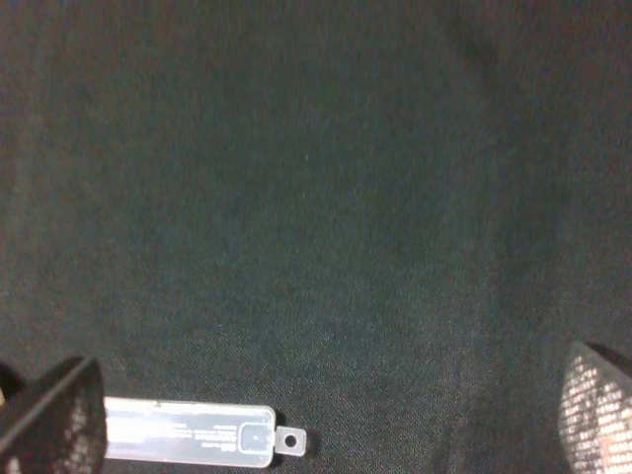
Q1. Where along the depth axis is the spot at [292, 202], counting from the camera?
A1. 15.7 inches.

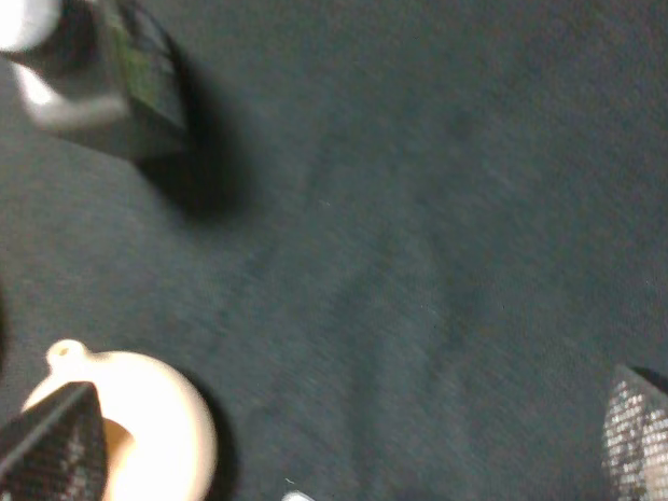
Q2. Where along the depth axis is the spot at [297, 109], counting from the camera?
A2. 13.0 inches.

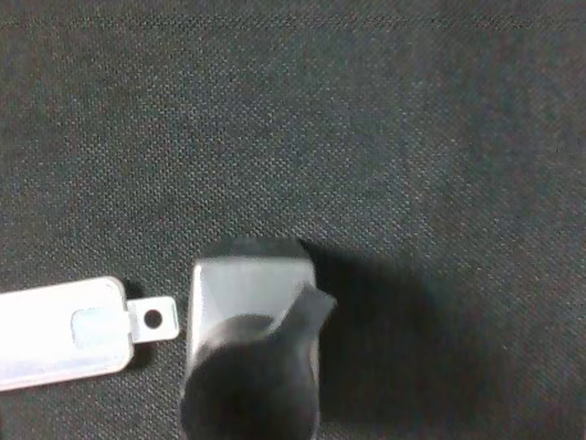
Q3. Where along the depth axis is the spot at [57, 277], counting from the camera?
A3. 12.0 inches.

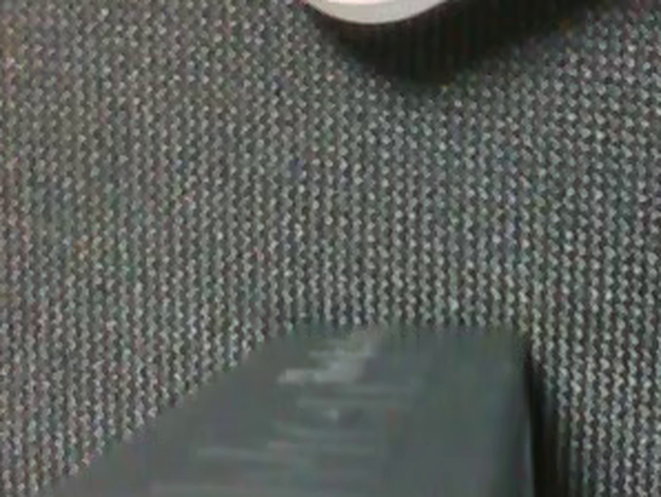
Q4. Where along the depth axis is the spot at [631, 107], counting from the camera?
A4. 6.8 inches.

